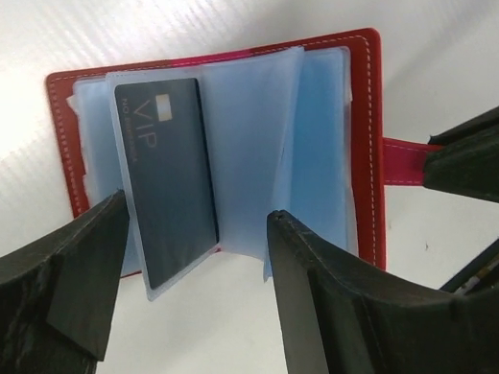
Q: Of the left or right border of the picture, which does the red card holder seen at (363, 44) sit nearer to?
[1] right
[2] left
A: 1
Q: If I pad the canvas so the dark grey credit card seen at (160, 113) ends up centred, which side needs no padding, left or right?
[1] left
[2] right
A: 2
